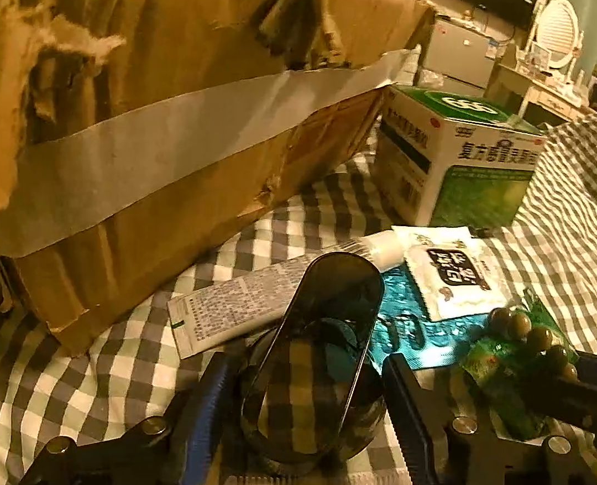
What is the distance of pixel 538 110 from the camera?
1460mm

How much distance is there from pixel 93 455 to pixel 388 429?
10.5 centimetres

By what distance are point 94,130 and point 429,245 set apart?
17.5cm

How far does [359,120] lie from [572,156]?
416 millimetres

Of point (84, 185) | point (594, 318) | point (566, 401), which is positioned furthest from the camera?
point (594, 318)

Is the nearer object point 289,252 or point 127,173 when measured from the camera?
point 127,173

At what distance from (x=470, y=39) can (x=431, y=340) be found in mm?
1813

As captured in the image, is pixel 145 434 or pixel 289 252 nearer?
pixel 145 434

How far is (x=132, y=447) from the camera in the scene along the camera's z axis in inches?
2.48

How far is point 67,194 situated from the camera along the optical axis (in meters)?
0.064

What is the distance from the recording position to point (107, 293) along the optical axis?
102 mm

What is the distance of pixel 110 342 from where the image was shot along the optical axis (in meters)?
0.125

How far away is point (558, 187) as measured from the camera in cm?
32.6

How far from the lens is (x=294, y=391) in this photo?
12.4 cm

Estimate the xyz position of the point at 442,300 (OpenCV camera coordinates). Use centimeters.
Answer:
(7.2, 2.8, 15.7)

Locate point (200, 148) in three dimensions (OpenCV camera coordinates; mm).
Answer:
(-29, -28, 94)

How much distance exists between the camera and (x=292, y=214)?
7.96 inches
